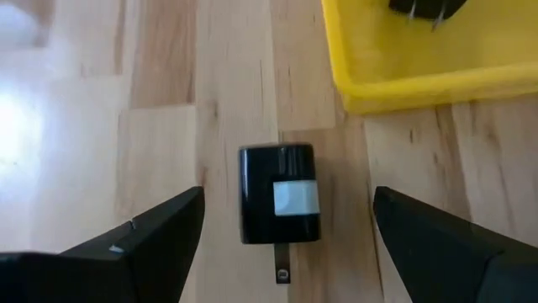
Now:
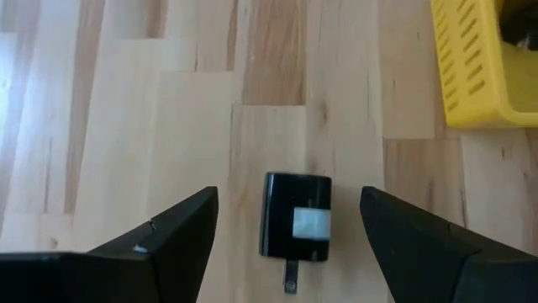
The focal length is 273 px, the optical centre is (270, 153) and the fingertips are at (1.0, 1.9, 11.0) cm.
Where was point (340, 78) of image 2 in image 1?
[232, 71]
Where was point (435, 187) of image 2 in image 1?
[337, 179]
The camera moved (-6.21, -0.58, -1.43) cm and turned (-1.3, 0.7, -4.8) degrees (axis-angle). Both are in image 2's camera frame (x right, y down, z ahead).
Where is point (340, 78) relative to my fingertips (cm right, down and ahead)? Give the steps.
Match in image 1: (232, 71)
Lens distortion: small
Without the rotation = (232, 71) rotated by (1.3, -0.7, 4.8) degrees = (236, 61)
Shift in x = 236 - 340 = -104 px
Pixels from centre = 236 - 270 = -34 px
Depth = (focal length × move right - pixels from centre × move ahead) / shift = (273 × (-6.21) - (-34) × (-1.43)) / (-104) = (-1695.33 - 48.62) / (-104) = -1743.95 / (-104) = 16.8 cm
Right of the camera = (x - centre x) × depth / focal length = (340 - 270) × 16.8 / 273 = 4.3 cm
Down from the camera = (y - centre y) × depth / focal length = (78 - 153) × 16.8 / 273 = -4.6 cm
Offset = (right, down, depth) - fingertips = (4.3, -4.6, 16.8) - (1.0, 1.9, 11.0) = (3.3, -6.5, 5.8) cm
If I closed now, would that point be between the fingertips? no
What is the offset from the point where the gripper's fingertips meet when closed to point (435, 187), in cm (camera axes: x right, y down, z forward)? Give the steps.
Match in image 1: (337, 179)
Lens distortion: small
Without the rotation = (337, 179) rotated by (1.3, -0.7, 4.8) degrees = (331, 178)
Shift in x = 331 - 435 = -104 px
Pixels from centre = 331 - 270 = 61 px
Depth = (focal length × move right - pixels from centre × move ahead) / shift = (273 × (-6.21) - 61 × (-1.43)) / (-104) = (-1695.33 - (-87.23)) / (-104) = -1608.1 / (-104) = 15.5 cm
Right of the camera = (x - centre x) × depth / focal length = (435 - 270) × 15.5 / 273 = 9.4 cm
Down from the camera = (y - centre y) × depth / focal length = (187 - 153) × 15.5 / 273 = 1.9 cm
Offset = (right, down, depth) - fingertips = (9.4, 1.9, 15.5) - (1.0, 1.9, 11.0) = (8.4, 0.0, 4.5) cm
If I closed now, would that point be between the fingertips? no
